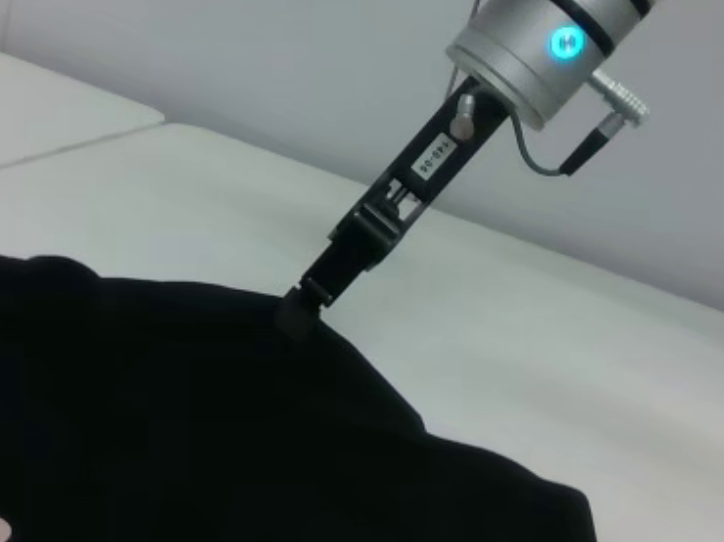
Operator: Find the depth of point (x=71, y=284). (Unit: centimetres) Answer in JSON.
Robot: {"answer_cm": 51.8}
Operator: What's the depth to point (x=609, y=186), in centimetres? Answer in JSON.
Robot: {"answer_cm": 83.0}
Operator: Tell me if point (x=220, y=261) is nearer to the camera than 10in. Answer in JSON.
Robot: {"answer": false}
